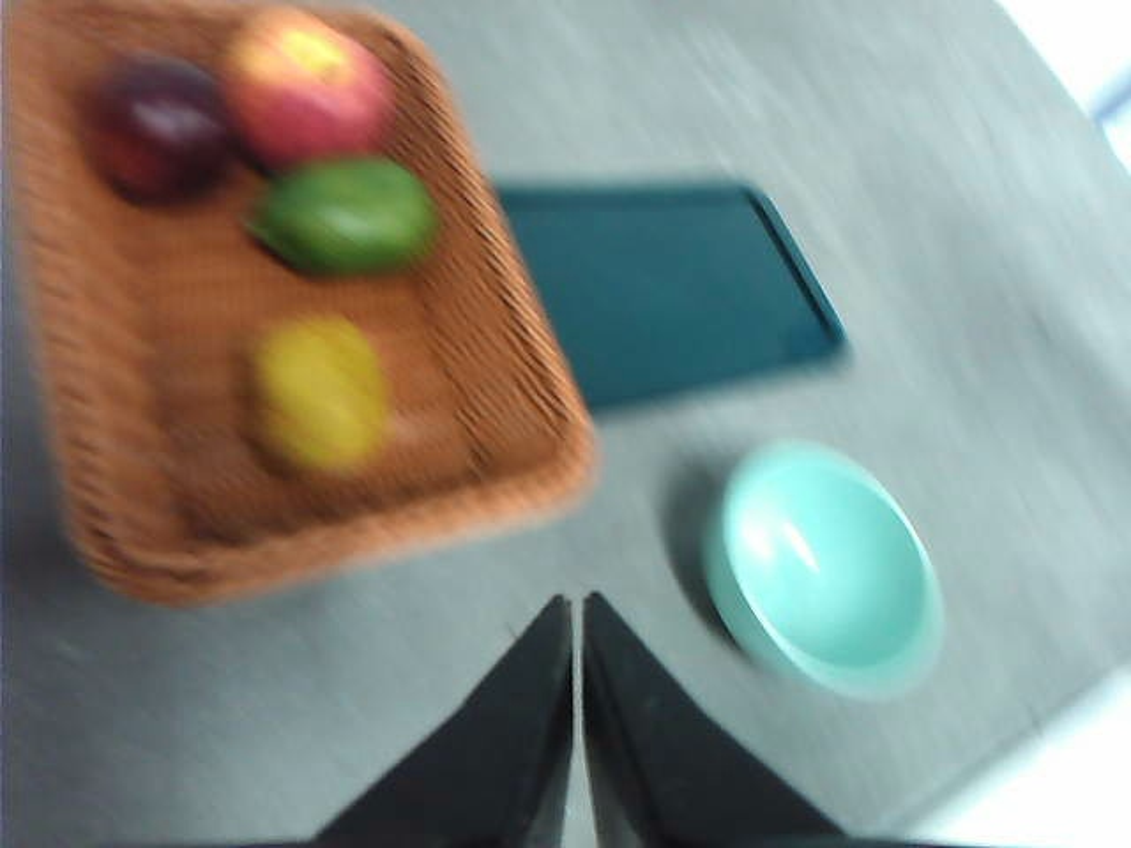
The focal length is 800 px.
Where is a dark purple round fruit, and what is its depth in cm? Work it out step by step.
Location: (159, 122)
Edge pixels: (159, 57), (159, 198)
Span in pixels = 198 - 57 = 141 px
True span: about 6.0 cm
Distance = focal length * true span / span in pixels = 800 * 6.0 / 141 = 34.0 cm
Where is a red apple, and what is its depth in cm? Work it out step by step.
Location: (308, 92)
Edge pixels: (226, 97), (385, 68)
Span in pixels = sqrt((385 - 226)^2 + (97 - 68)^2) = 162 px
True span: about 7.4 cm
Distance = focal length * true span / span in pixels = 800 * 7.4 / 162 = 36.5 cm
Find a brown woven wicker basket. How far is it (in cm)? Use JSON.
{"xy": [151, 299], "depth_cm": 36.0}
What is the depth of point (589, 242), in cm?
50.1
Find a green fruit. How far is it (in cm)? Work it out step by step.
Location: (350, 216)
Edge pixels: (248, 223), (434, 210)
Span in pixels = sqrt((434 - 248)^2 + (223 - 210)^2) = 186 px
True span: about 8.5 cm
Distance = focal length * true span / span in pixels = 800 * 8.5 / 186 = 36.6 cm
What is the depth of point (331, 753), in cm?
31.3
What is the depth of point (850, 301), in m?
0.589
